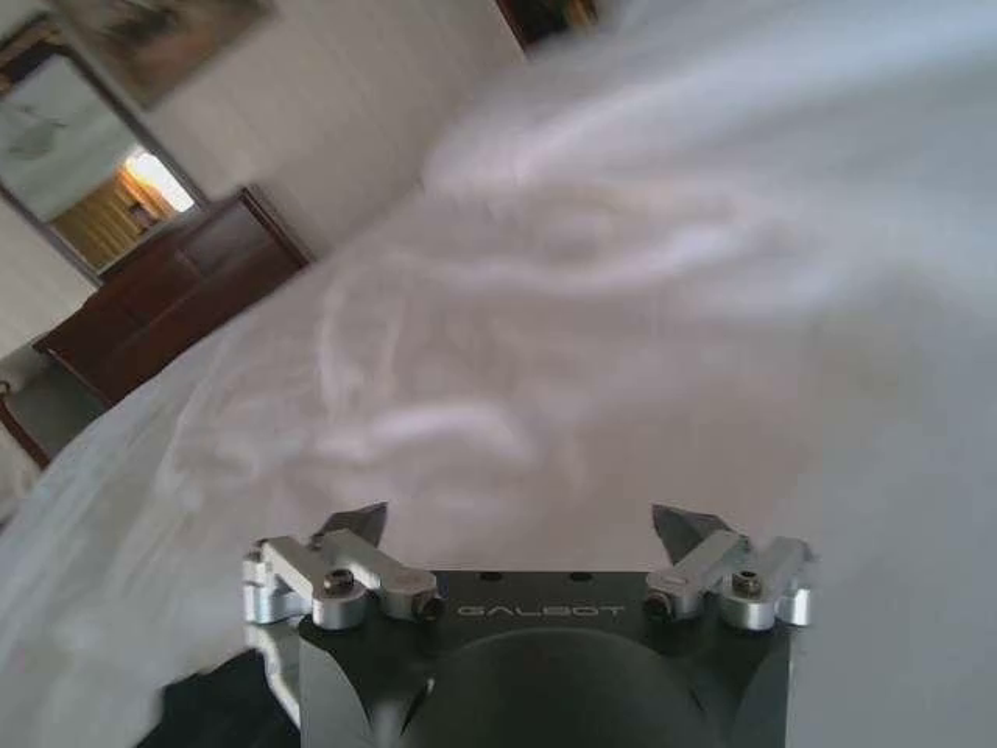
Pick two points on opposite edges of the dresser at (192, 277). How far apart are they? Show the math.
Real size: about 115.3 cm
Endpoints: (66, 368), (276, 218)
Size in pixels = sqrt((276 - 66)^2 + (368 - 218)^2) = 258 px
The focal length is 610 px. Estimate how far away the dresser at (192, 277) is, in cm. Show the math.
Depth = focal length * real size / size in pixels = 610 * 115.3 / 258 = 272.6 cm
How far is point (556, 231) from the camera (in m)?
0.64
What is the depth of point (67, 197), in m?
2.84
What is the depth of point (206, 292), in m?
2.75
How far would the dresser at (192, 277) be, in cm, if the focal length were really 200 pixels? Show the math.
Depth = focal length * real size / size in pixels = 200 * 115.3 / 258 = 89.4 cm
